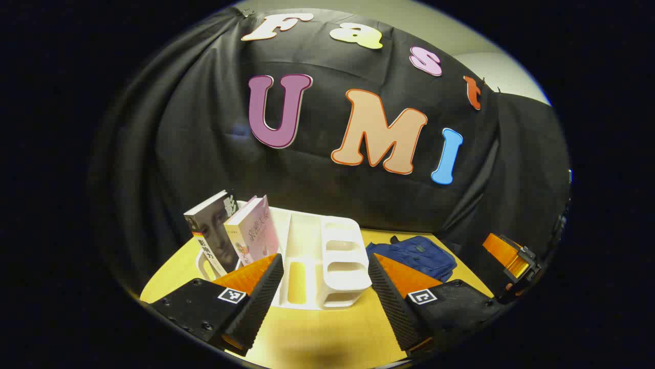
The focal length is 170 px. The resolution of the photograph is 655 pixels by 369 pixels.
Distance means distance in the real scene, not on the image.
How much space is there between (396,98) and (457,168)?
460 mm

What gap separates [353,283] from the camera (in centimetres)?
23.6

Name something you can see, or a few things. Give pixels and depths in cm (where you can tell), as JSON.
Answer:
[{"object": "white bookshelf", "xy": [317, 266]}, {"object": "pink book", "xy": [255, 230], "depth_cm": 28.4}]

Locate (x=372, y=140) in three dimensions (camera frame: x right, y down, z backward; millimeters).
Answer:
(150, -182, -517)

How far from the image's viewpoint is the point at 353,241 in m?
0.353

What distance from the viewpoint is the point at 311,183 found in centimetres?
60.0

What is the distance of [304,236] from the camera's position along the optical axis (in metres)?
0.442

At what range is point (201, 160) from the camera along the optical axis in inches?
19.50

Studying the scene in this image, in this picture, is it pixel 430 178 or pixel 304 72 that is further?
pixel 430 178

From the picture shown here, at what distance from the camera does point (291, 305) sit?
11.79 inches

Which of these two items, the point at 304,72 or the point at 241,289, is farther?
the point at 304,72

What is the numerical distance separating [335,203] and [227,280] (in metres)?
0.575

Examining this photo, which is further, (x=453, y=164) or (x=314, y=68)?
(x=453, y=164)

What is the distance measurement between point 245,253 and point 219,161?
18.89 inches

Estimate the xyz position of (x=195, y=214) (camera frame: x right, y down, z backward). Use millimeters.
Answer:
(-217, 50, -200)

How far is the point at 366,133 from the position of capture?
19.81 inches

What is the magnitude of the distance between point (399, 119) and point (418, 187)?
0.327 meters

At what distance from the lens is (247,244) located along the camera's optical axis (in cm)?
24.2
